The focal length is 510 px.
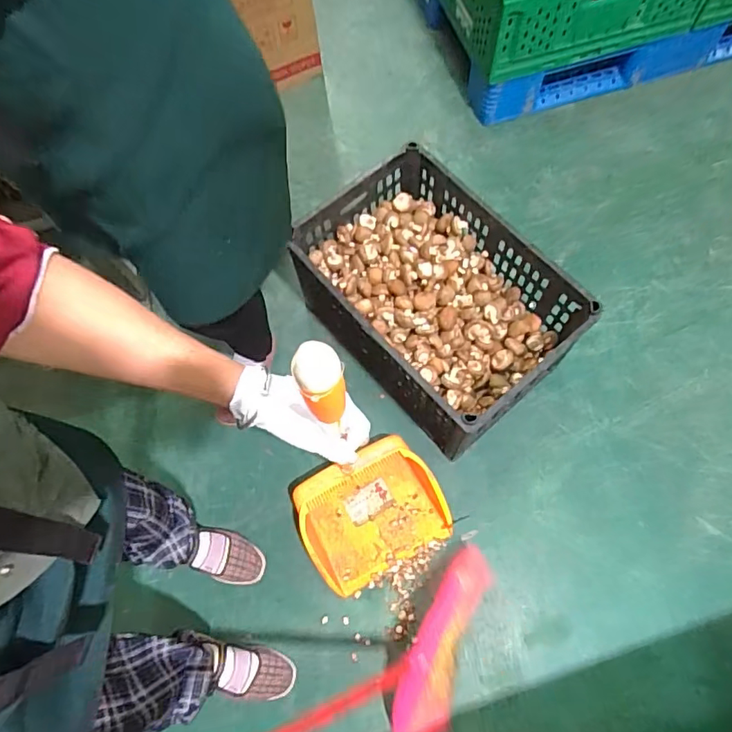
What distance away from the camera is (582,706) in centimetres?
96.8

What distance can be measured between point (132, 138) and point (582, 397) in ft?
3.324

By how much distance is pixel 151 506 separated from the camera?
0.753 meters

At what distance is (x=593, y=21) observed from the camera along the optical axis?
118.6 centimetres

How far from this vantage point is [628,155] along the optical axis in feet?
4.424

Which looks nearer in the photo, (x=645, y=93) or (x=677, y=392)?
(x=677, y=392)

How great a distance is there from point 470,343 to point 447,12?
1.015 m

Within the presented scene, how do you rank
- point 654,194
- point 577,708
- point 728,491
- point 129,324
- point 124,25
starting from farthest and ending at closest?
point 654,194 > point 728,491 > point 577,708 > point 124,25 > point 129,324

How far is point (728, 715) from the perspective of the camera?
95.0cm

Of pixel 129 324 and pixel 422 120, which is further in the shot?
pixel 422 120

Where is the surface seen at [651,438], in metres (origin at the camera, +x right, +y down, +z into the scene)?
(0.661, 0.168, 1.135)

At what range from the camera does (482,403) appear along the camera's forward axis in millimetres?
1056

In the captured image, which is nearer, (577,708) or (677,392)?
(577,708)

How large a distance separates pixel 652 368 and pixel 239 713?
1.145 meters

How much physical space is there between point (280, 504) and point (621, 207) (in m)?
1.136

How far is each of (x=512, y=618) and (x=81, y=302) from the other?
98.0cm

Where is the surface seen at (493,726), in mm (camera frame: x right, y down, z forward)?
(249, 699, 954)

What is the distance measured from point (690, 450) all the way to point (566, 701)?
60.7 centimetres

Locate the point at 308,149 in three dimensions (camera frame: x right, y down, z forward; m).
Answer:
(-0.158, -0.603, 1.457)

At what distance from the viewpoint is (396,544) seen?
3.510 ft

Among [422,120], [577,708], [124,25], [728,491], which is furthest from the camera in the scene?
[422,120]

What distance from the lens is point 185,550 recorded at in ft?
3.155

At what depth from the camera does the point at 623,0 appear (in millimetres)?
1165
